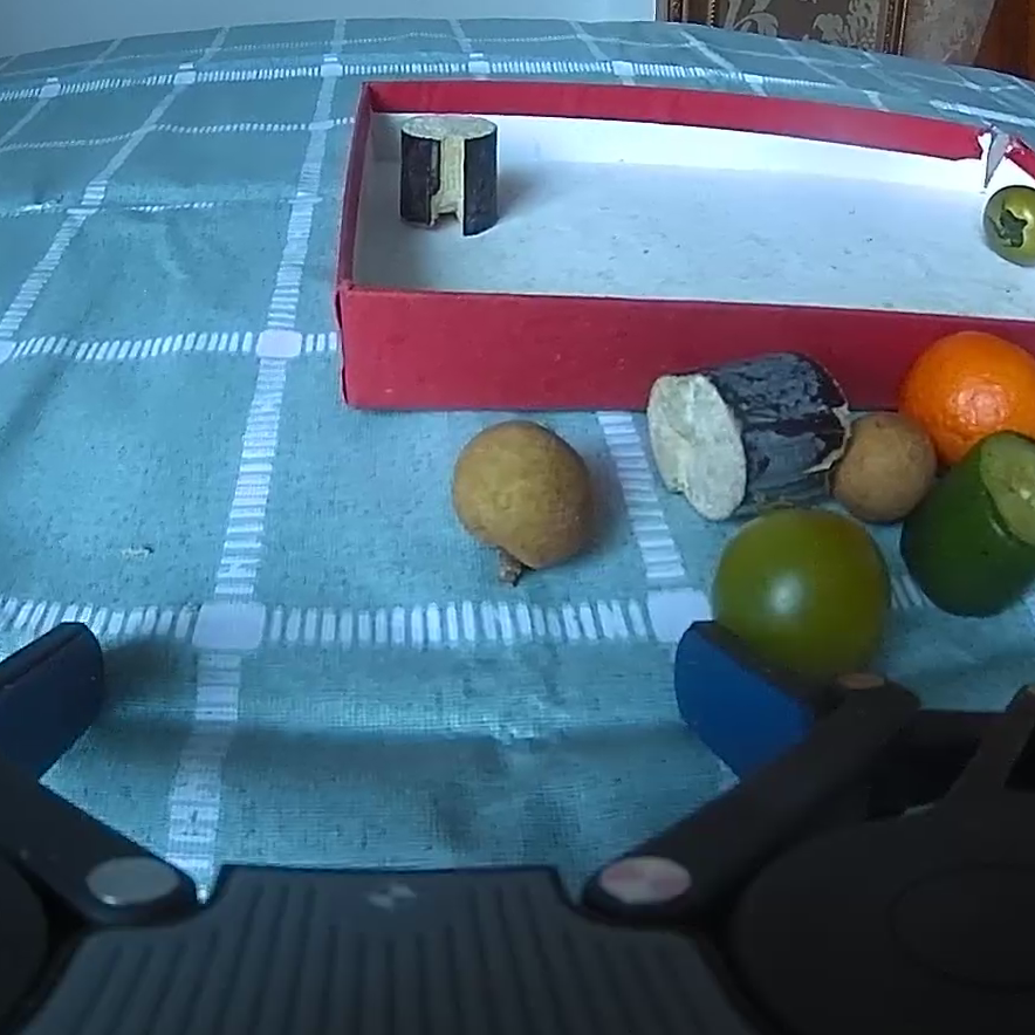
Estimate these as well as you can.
### Determine the distance from the teal checked cloth @ x=7, y=334 to the mandarin @ x=981, y=395. Report lengths in cm. Leave out the unit.
26.8

### Confirm or deny: the brown longan is wider than 1 cm.
yes

### Which is nearest the camera out of the green tomato and the mandarin?
green tomato

### What distance separates the teal checked cloth from the camera (cm)? Leave out the unit.
25.3

### Where along the depth axis is the brown longan, counting from the camera (cm)? Leave out the unit.
16.2

